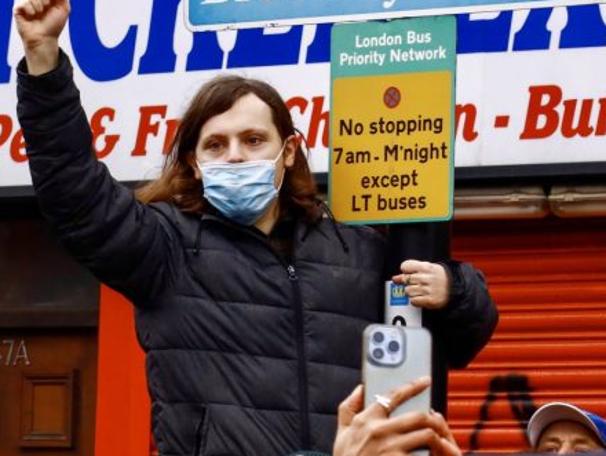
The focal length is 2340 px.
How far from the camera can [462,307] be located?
562 cm

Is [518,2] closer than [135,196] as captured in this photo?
Yes

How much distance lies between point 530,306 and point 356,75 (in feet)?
16.7

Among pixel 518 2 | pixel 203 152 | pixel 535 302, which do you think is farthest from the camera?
pixel 535 302

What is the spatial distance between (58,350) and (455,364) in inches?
219

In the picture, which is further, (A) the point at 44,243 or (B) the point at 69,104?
(A) the point at 44,243

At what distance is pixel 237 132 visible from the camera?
20.3 feet

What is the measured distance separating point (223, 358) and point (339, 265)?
404 mm

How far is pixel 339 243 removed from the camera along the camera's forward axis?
6391 mm

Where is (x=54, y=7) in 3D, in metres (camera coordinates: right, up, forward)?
(-0.60, 0.53, 5.66)

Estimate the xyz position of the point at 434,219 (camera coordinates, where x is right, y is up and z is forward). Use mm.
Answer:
(302, 19, 5363)

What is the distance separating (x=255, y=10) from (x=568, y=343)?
506 cm

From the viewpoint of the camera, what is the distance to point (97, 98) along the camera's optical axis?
35.8 feet

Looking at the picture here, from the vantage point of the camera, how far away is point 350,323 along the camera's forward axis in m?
6.34

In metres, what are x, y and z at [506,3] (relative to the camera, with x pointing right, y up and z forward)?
(0.45, 0.50, 5.24)

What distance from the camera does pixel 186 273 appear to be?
20.6 ft

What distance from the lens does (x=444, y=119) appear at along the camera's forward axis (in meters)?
5.31

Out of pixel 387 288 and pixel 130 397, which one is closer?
pixel 387 288

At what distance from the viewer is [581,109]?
32.5 ft

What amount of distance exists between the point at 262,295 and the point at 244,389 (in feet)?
0.87

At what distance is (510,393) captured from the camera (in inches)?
408

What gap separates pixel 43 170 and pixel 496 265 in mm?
4797

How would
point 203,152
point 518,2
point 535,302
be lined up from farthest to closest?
point 535,302
point 203,152
point 518,2
